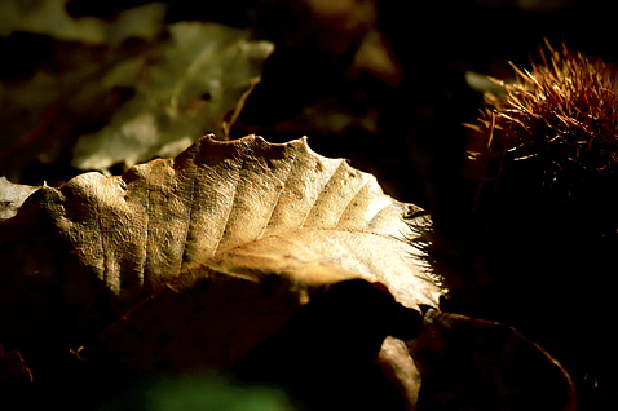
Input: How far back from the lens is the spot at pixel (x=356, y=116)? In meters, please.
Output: Roughly 0.235 meters.
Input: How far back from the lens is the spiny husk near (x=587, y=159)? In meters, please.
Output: Roughly 0.184 meters.
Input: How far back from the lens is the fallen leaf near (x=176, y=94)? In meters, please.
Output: Roughly 0.222 meters.
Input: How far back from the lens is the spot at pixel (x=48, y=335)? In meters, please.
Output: Roughly 0.152 meters.
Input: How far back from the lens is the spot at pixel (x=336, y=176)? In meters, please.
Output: Roughly 0.180 meters.
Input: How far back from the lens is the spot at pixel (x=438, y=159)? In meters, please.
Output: Roughly 0.228 meters.
